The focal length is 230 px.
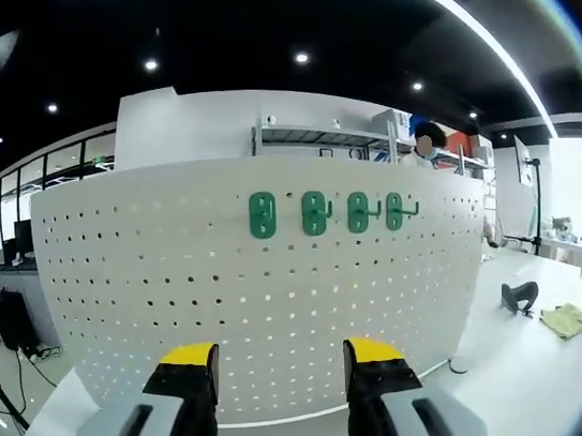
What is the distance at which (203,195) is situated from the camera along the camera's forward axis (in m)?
0.202

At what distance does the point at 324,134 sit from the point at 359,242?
230.4 cm

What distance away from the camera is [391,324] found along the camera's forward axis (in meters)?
0.267

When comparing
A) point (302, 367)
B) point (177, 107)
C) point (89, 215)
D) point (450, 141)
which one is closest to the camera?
point (89, 215)

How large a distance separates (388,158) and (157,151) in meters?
2.967

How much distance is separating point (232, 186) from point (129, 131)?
2.760 meters

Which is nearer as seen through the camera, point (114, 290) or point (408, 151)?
point (114, 290)

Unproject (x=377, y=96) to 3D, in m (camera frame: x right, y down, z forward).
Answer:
(1.298, -1.812, 2.842)

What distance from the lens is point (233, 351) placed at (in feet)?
0.718

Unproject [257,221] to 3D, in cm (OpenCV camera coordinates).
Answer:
(-3.2, 0.3, 21.5)

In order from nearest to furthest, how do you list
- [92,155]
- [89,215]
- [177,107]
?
1. [89,215]
2. [177,107]
3. [92,155]

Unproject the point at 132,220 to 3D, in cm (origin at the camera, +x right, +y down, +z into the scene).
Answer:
(-15.8, -0.1, 18.6)

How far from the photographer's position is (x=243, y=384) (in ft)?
0.736

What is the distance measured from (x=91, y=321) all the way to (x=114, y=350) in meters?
0.047

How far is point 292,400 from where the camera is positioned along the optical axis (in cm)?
24.3

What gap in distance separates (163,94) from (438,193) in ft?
9.620

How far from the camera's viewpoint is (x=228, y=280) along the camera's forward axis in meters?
0.213

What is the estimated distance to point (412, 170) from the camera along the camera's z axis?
0.839 feet

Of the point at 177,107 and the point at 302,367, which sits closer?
the point at 302,367

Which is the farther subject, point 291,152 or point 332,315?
point 291,152

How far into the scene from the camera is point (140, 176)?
0.608 feet

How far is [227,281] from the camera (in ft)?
0.699

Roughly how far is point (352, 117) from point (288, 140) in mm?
1074
